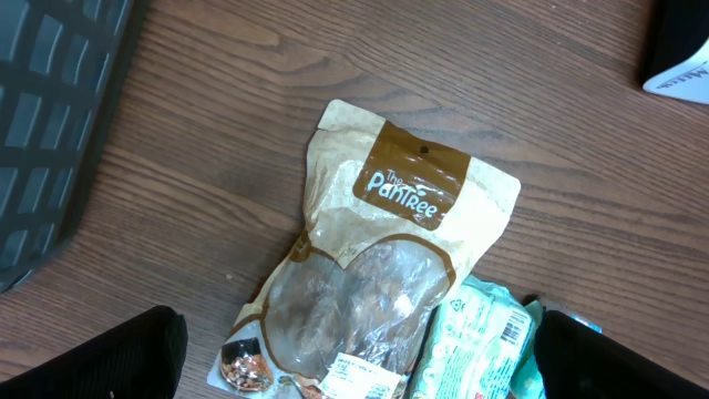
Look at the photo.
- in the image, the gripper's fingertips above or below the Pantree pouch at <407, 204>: below
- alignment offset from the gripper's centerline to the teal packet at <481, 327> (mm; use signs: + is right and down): 95, 133
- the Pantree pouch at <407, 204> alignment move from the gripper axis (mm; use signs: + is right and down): 36, 41
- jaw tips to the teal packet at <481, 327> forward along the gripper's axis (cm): 13.0
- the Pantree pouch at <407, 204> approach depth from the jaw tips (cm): 15.4
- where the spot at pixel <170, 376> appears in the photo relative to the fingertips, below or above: below
